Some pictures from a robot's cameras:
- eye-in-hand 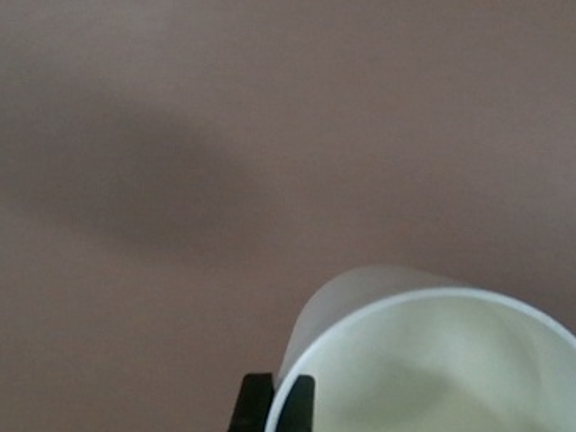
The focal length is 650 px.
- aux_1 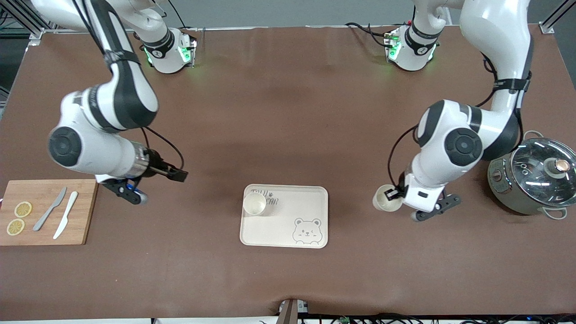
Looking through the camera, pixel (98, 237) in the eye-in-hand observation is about 13.8 inches away.
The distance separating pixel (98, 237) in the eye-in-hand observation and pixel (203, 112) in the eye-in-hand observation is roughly 3.4 inches.
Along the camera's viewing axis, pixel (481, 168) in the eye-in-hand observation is 13.2 inches out.
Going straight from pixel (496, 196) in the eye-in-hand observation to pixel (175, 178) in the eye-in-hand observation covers 6.7 inches.
